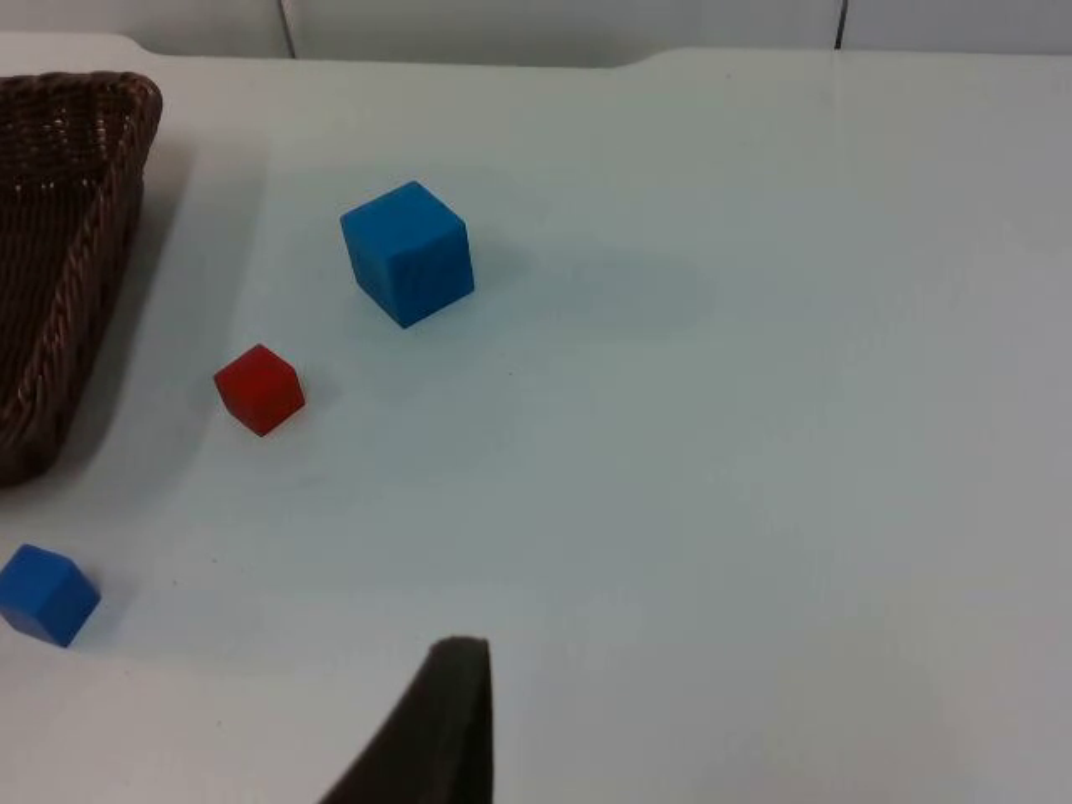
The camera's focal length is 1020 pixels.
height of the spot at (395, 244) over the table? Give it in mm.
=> 50
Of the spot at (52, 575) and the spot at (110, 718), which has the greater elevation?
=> spot at (52, 575)
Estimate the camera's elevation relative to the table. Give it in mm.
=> 387
